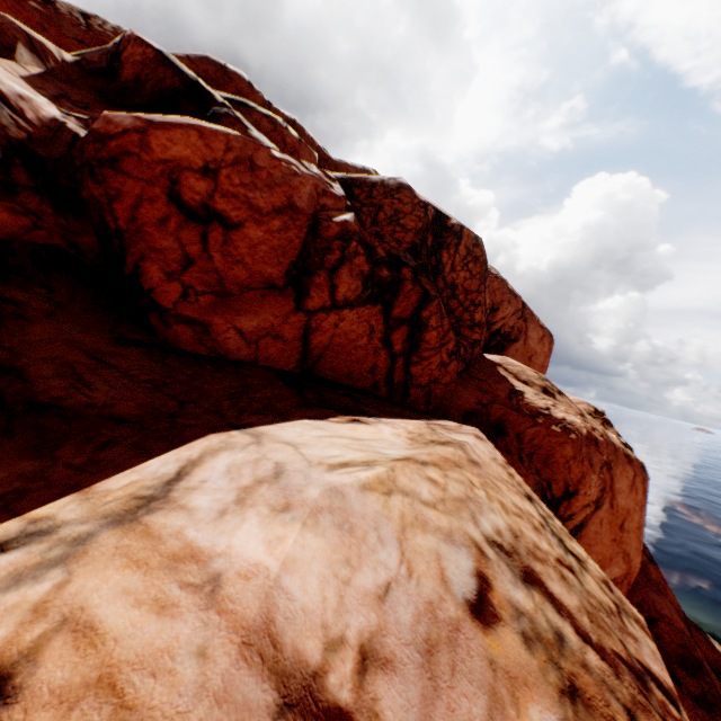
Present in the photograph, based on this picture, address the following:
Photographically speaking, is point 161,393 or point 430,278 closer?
point 161,393

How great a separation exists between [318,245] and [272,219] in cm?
142

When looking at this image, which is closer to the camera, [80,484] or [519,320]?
[80,484]

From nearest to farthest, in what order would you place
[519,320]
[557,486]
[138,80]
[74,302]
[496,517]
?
[496,517] → [74,302] → [557,486] → [138,80] → [519,320]

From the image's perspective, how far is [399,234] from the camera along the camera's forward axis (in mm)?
12219

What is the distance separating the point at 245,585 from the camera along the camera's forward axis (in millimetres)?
2547

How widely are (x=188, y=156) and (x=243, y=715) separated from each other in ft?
32.5

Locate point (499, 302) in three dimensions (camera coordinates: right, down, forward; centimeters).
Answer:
(1046, -436, 2709)

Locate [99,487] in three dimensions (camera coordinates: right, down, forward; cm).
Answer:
(-272, 132, 376)

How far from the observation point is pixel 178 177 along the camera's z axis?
333 inches

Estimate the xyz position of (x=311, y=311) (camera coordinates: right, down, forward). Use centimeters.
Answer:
(-136, -136, 1004)

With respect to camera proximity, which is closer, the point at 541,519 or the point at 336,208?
the point at 541,519

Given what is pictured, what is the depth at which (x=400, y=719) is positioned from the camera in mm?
2352

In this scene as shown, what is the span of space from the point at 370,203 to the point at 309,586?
1208cm

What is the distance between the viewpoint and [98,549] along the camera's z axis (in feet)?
9.46

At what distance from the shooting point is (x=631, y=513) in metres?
19.8

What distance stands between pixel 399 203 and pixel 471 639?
1259cm

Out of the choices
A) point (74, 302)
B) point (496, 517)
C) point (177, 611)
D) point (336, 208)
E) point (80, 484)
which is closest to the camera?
point (177, 611)

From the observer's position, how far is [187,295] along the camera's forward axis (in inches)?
349

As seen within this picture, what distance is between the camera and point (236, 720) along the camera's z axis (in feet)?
6.24

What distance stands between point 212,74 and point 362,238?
62.0 feet

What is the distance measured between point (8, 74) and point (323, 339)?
37.6 feet

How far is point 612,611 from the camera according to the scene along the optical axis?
4.49m
